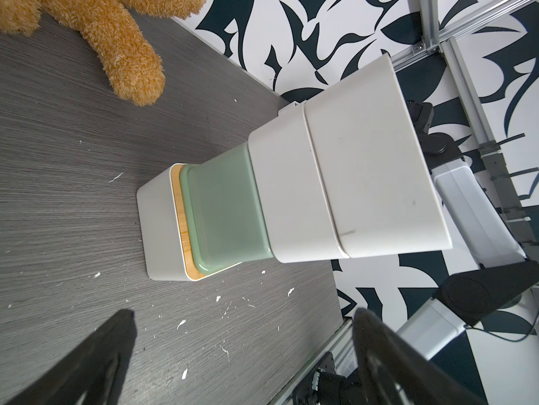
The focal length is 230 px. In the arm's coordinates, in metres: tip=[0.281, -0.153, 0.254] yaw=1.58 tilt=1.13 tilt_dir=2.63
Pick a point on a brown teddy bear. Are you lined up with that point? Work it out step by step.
Brown teddy bear: pixel (100, 19)
Going straight down, the gripper lands at: (76, 313)
Gap right in the picture ≈ -0.073 m, ignoring height (the point only appears right of the landing spot because of the viewpoint)
Gap up in the picture ≈ 0.297 m
Picture right, in the arm's axes = (cos(yaw), sin(yaw)) = (cos(1.58), sin(1.58)) = (-0.009, 1.000)
Picture up, in the arm's axes = (-sin(yaw), cos(yaw)) = (-1.000, -0.009)
Move = gap right · picture right + gap up · picture up = -0.073 · (-0.009, 1.000) + 0.297 · (-1.000, -0.009) = (-0.296, -0.076) m
New position = tip + move = (0.281, -0.153) + (-0.296, -0.076) = (-0.015, -0.229) m
Distance to move = √((-0.296)² + (-0.076)²) = 0.306 m
Lined up (within 0.02 m)? 0.306 ≥ 0.02, so no
